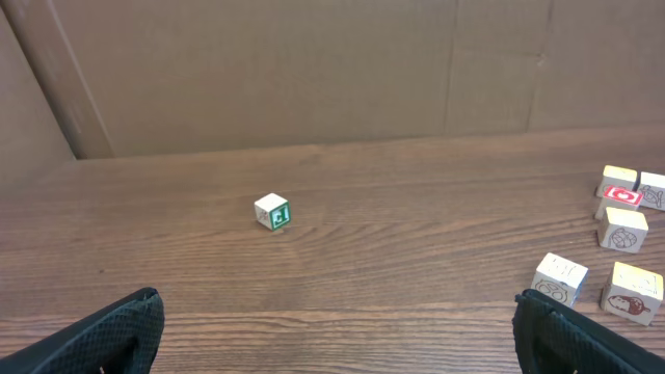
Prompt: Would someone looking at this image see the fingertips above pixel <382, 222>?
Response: no

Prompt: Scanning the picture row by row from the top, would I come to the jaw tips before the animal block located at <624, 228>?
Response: no

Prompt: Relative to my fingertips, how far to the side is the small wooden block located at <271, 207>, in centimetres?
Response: 7.2 left

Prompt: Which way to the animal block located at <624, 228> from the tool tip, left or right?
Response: right

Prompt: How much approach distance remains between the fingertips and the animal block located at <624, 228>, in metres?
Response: 0.197

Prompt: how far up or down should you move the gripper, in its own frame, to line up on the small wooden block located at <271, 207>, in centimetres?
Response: 12.0 down

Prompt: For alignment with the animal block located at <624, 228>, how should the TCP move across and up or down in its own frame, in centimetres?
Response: 27.6 right / 10.1 down

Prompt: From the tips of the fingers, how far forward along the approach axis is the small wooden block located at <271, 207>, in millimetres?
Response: 270

